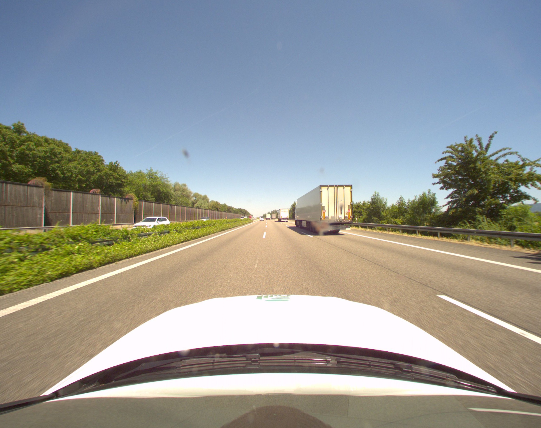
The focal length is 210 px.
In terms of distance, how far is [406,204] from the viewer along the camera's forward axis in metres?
21.5

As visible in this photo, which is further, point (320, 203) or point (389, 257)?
point (320, 203)

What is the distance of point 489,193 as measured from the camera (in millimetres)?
14019

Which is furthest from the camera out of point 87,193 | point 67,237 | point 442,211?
point 87,193

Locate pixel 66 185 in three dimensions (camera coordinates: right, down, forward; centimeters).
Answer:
(-2988, -409, 3082)

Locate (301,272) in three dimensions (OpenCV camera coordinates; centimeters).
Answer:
(85, 157, 574)

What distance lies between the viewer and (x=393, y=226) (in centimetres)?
1808

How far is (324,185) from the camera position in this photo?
1535cm

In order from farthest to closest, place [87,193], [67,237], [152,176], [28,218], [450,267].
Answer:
[152,176] > [87,193] > [28,218] > [67,237] > [450,267]

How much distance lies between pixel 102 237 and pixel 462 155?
2206 centimetres

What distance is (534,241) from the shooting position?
393 inches

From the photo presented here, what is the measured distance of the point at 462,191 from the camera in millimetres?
15345

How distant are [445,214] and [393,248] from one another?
1074cm

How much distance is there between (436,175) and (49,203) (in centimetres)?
4236

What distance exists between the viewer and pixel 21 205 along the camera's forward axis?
2262 centimetres

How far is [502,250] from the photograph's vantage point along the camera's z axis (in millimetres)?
8616

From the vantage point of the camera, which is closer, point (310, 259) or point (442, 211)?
point (310, 259)

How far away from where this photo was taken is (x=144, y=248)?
951 centimetres

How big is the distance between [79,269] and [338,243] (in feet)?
36.4

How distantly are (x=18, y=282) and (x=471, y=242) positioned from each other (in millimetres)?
17821

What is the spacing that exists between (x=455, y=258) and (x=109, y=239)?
529 inches

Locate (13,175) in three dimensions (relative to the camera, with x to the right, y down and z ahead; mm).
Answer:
(-30839, -4476, 25260)

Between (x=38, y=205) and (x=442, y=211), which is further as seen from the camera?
(x=38, y=205)
